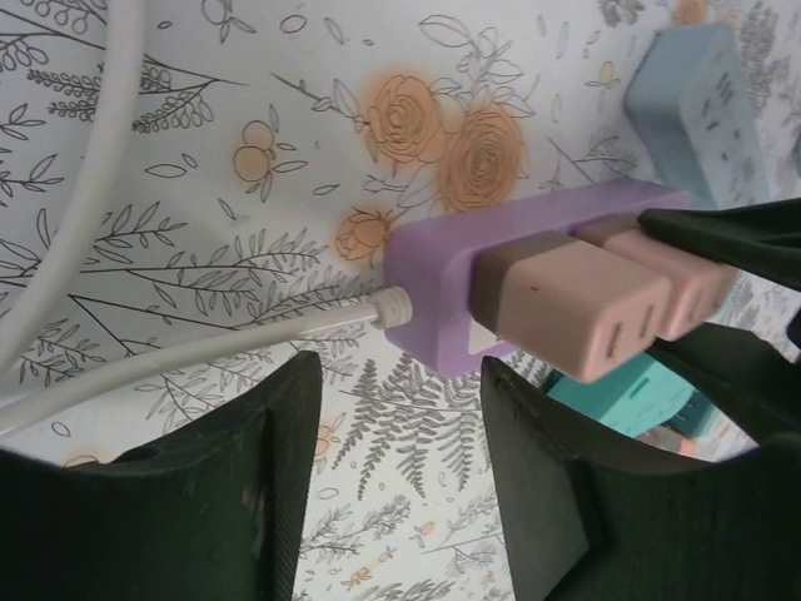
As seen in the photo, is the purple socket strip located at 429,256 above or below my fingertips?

Above.

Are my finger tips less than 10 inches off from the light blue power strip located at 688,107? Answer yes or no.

Yes.

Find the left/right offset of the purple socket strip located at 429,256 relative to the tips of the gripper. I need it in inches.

Right by 0.4 inches.

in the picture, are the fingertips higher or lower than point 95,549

Higher.

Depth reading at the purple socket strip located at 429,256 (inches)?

About 6.1 inches.

